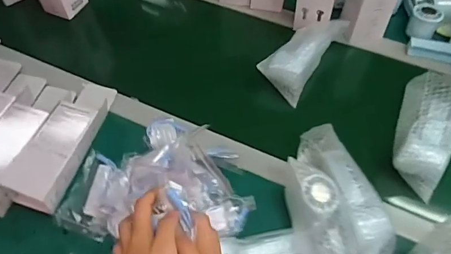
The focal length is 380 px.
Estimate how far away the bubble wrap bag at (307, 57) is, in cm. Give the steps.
Edge pixels: (345, 20), (289, 105)
True size ≈ 19.7 cm
Size in pixels = √((345 - 289)² + (105 - 20)²) = 102 px
Distance from the camera = focal length × true size / size in pixels = 380 × 19.7 / 102 = 73.4 cm
